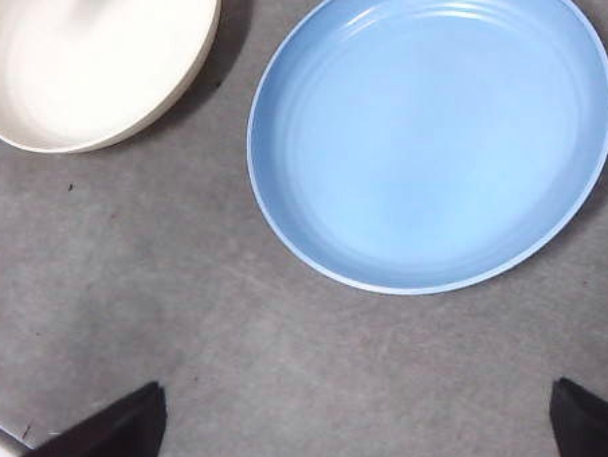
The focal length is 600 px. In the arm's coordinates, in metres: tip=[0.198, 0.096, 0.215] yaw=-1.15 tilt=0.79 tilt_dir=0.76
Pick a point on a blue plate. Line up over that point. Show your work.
Blue plate: at (431, 122)
Spot straight below the gripper: (483, 452)
Offset right in the picture ≈ -0.015 m
Offset up in the picture ≈ 0.181 m
Picture right, in the arm's axes = (cos(yaw), sin(yaw)) = (cos(-1.15), sin(-1.15)) = (0.408, -0.913)
Picture up, in the arm's axes = (-sin(yaw), cos(yaw)) = (0.913, 0.408)
Move = offset right · picture right + offset up · picture up = -0.015 · (0.408, -0.913) + 0.181 · (0.913, 0.408) = (0.159, 0.088) m
Goal = tip + move = (0.198, 0.096) + (0.159, 0.088) = (0.357, 0.184) m
Distance to move = √(0.159² + 0.088²) = 0.182 m
Lined up to begin with (within 0.02 m)? 0.182 ≥ 0.02, so no
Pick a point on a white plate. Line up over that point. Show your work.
White plate: at (93, 35)
Spot straight below the gripper: (483, 452)
Offset right in the picture ≈ -0.252 m
Offset up in the picture ≈ 0.286 m
Picture right, in the arm's axes = (cos(yaw), sin(yaw)) = (cos(-1.15), sin(-1.15)) = (0.408, -0.913)
Picture up, in the arm's axes = (-sin(yaw), cos(yaw)) = (0.913, 0.408)
Move = offset right · picture right + offset up · picture up = -0.252 · (0.408, -0.913) + 0.286 · (0.913, 0.408) = (0.158, 0.347) m
Goal = tip + move = (0.198, 0.096) + (0.158, 0.347) = (0.356, 0.443) m
Distance to move = √(0.158² + 0.347²) = 0.381 m
Lined up to begin with (within 0.02 m)? 0.381 ≥ 0.02, so no
